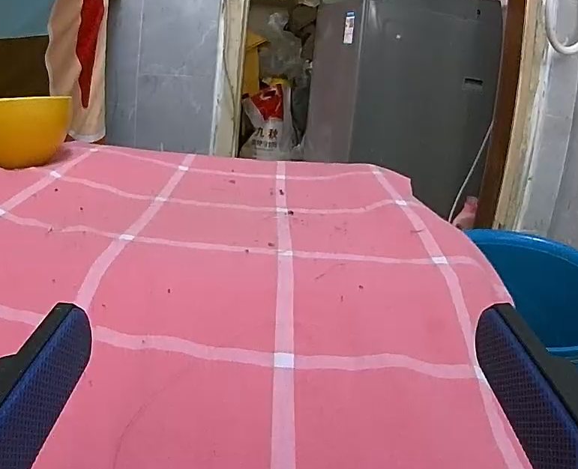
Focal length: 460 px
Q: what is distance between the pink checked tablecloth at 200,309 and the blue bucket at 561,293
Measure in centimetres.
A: Approx. 49.8 centimetres.
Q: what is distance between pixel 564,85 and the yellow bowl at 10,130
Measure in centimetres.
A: Approx. 110.3 centimetres.
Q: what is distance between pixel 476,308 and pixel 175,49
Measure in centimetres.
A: Approx. 75.8 centimetres.
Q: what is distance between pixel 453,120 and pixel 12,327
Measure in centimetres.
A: Approx. 135.5 centimetres.
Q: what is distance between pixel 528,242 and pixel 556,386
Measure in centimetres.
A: Approx. 54.9 centimetres.
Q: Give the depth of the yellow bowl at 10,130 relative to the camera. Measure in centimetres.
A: Approx. 35.1 centimetres.
